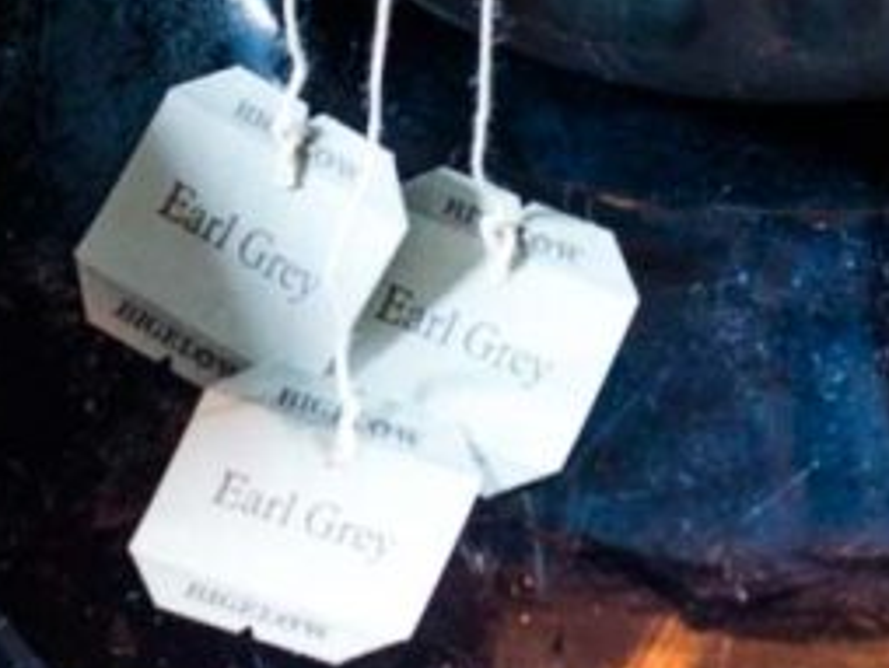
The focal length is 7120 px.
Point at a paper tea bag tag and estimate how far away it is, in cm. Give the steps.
Location: (299, 519)
Edges: (152, 498), (453, 547)
Apparent span = √((453 - 152)² + (547 - 498)²) = 305 px
True span ≈ 3.0 cm
Depth = focal length × true span / apparent span = 7120 × 3.0 / 305 = 70.0 cm
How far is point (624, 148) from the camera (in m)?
0.74
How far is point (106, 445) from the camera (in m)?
0.71
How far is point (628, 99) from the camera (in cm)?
74.3
